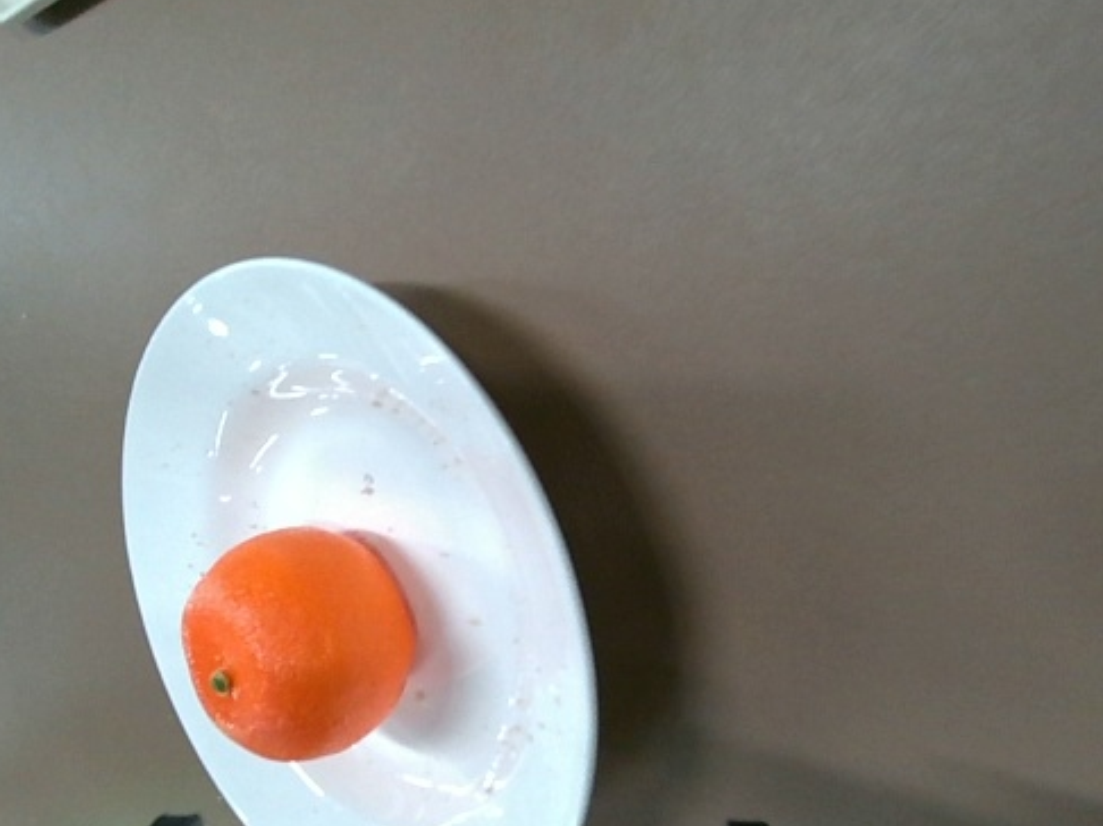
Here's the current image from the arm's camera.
Question: What's the range from the camera to the orange? (in centimetres) Digits only.
Answer: 25.2

Question: How wide does the hand have to open to take the orange? (in centimetres) Digits only.
Answer: 6.9

Question: What is the depth value of the plate at 293,402? (in centimetres) Digits only.
Answer: 29.0

